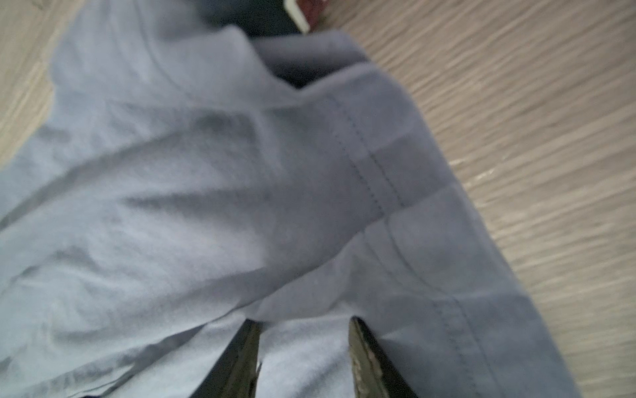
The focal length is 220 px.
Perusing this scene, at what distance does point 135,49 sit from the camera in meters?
0.068

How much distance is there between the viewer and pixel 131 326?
11.2 cm

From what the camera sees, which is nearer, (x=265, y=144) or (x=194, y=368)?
(x=265, y=144)

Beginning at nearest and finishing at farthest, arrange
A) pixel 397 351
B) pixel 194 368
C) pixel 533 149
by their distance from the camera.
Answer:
pixel 533 149
pixel 397 351
pixel 194 368

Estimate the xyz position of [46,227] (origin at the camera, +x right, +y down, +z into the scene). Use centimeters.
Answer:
(-12.8, 1.2, 10.8)

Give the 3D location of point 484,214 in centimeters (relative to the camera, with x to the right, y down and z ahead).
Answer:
(5.6, 0.4, 7.2)

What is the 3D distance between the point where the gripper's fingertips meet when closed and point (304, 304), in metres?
0.014

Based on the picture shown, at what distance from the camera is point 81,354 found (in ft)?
0.417

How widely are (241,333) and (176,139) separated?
0.069 metres

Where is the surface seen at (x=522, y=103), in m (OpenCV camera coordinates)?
(0.059, -0.025, 0.061)

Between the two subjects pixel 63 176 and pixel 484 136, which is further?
pixel 63 176

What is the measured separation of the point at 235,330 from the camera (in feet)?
0.328

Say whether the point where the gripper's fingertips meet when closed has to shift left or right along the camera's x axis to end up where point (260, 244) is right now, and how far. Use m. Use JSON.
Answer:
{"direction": "left", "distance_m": 0.020}

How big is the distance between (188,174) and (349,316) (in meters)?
0.080

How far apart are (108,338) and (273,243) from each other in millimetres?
112

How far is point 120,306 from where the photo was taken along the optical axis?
0.111 m

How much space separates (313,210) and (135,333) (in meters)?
0.113

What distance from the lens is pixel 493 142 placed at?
0.215 ft

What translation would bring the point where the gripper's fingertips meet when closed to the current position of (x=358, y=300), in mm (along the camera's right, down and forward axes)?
(18, -15, -10)

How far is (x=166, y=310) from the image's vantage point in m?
0.105

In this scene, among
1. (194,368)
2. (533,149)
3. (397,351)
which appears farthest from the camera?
(194,368)

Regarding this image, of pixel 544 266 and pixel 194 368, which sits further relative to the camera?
pixel 194 368

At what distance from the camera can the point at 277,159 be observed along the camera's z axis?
7.7 centimetres

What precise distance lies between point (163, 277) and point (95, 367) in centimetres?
9.4

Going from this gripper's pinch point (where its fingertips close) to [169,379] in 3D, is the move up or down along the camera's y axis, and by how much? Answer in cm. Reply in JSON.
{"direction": "down", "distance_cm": 3.9}

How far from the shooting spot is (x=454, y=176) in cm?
7.0

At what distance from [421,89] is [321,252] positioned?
60mm
